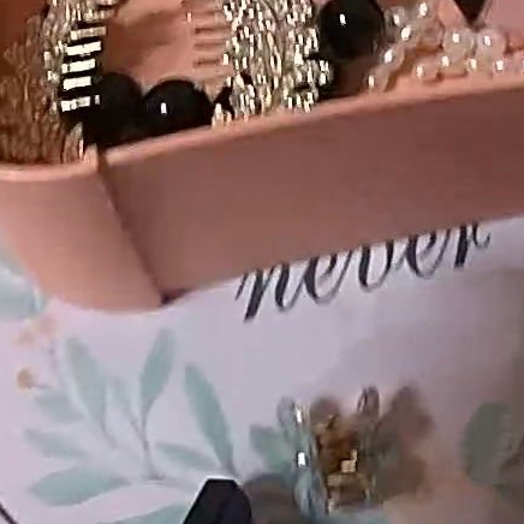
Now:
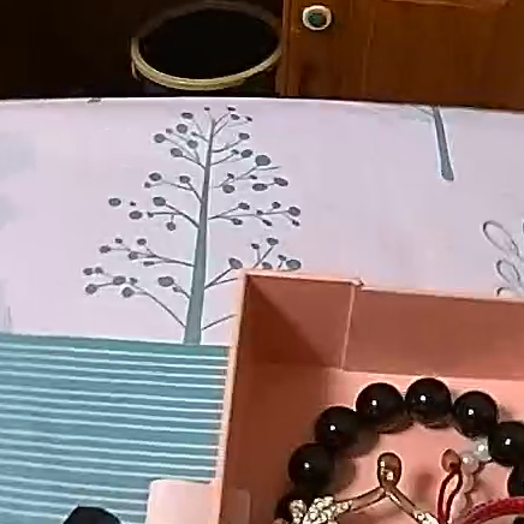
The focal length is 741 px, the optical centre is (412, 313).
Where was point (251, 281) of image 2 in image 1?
out of view
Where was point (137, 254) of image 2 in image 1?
out of view
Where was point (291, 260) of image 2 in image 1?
out of view
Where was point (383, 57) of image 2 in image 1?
out of view
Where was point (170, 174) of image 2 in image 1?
out of view
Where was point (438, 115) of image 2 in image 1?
out of view
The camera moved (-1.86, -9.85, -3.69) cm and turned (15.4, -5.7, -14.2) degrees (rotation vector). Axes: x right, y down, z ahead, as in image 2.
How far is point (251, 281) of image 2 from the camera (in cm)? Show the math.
Match in image 1: out of view, so can't triangulate
Estimated depth ≈ 21.2 cm
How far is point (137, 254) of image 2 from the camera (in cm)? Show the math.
Match in image 1: out of view, so can't triangulate
Estimated depth ≈ 26.8 cm
